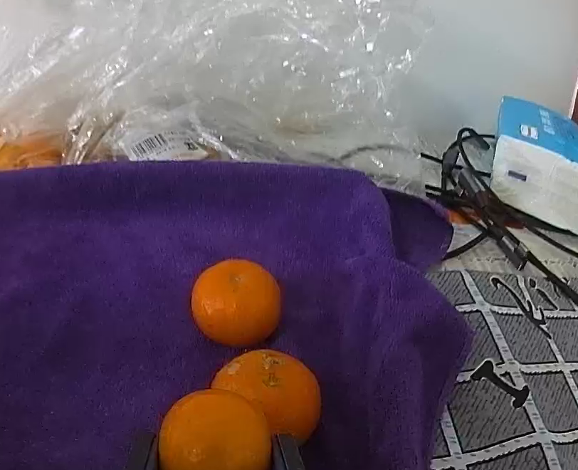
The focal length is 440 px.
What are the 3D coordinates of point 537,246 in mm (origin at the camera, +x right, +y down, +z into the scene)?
(180, -2, 281)

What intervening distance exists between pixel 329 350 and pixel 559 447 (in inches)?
4.65

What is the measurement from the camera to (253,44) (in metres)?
0.302

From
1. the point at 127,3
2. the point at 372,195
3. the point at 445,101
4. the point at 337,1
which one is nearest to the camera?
the point at 372,195

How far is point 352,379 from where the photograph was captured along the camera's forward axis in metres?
0.175

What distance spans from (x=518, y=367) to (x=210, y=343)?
148mm

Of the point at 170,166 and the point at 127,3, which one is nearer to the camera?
the point at 170,166

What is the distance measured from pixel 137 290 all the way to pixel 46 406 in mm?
76

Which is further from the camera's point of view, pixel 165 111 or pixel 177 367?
pixel 165 111

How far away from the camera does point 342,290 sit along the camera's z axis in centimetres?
21.0

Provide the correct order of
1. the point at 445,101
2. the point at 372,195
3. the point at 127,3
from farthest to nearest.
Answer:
the point at 445,101, the point at 127,3, the point at 372,195

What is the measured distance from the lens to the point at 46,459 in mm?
136

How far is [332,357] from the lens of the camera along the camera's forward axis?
0.610 feet

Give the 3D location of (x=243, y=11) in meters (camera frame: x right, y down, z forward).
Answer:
(-0.025, -0.162, 0.285)

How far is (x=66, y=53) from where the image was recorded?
30.6cm

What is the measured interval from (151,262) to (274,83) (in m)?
0.174

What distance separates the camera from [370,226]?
8.64 inches

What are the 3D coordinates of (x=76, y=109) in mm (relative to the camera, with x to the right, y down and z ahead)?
(-165, -110, 318)

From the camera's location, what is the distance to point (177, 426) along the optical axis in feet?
0.313

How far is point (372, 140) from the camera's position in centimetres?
33.3

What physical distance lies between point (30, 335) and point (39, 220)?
99 millimetres

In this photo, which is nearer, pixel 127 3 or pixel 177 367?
pixel 177 367

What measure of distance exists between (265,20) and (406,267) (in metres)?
0.204
